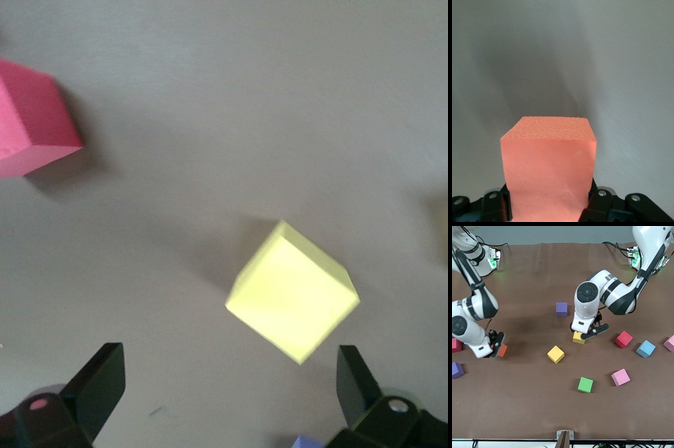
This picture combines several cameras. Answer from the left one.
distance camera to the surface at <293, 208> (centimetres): 27
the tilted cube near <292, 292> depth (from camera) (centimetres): 22
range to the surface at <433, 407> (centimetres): 28
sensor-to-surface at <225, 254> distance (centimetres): 29
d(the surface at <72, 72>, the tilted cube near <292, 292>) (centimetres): 23
